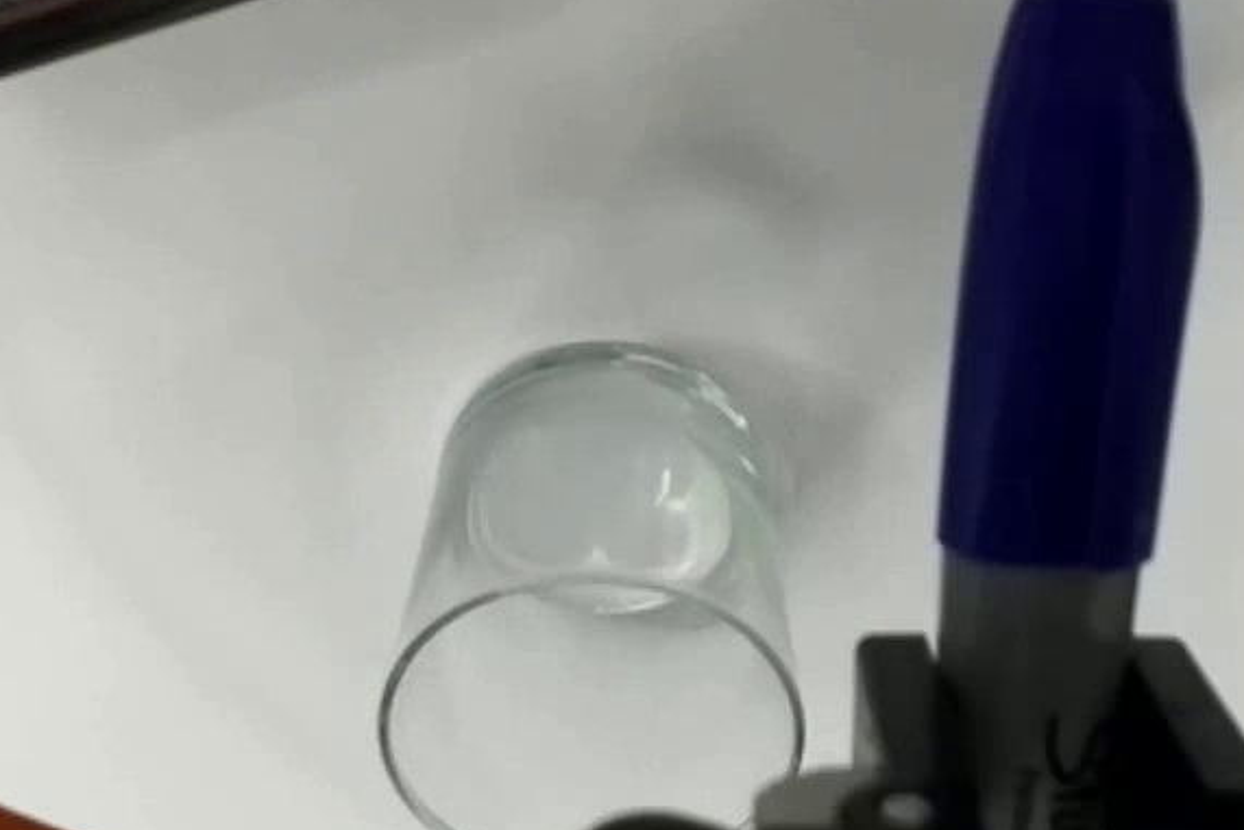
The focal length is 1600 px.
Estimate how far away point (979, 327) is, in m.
0.139
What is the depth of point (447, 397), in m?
0.358
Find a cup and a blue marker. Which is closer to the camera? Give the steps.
Cup: at (593, 696), depth ≈ 36.2 cm
Blue marker: at (1088, 162), depth ≈ 13.0 cm
Compare the depths: 13.0 < 36.2
Answer: blue marker
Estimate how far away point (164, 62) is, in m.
0.309
